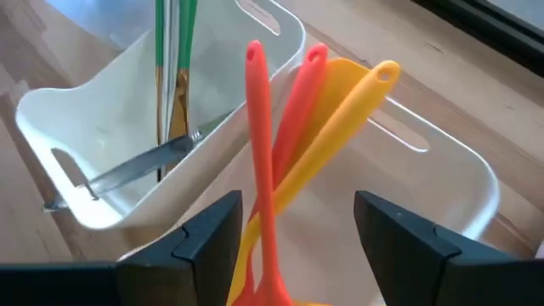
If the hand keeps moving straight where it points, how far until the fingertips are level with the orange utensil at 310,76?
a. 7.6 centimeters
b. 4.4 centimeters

a

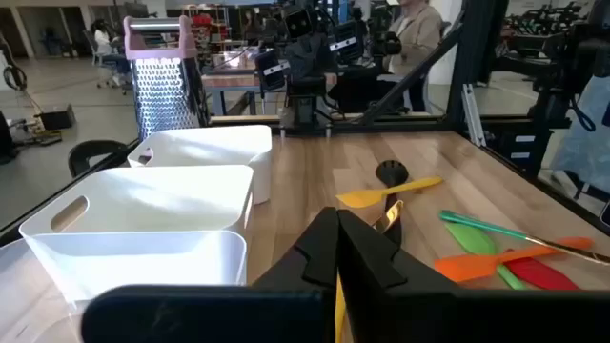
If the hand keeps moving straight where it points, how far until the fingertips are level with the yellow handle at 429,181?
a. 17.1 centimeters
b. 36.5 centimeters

b

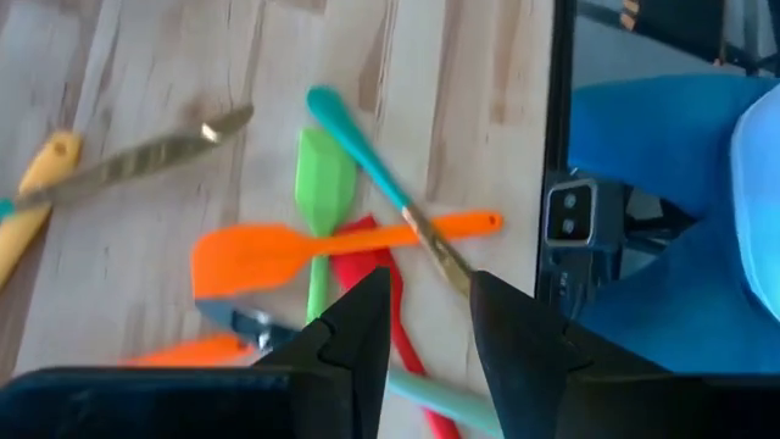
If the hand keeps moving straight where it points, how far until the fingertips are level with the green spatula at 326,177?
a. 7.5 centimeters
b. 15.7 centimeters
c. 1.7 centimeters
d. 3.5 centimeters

b

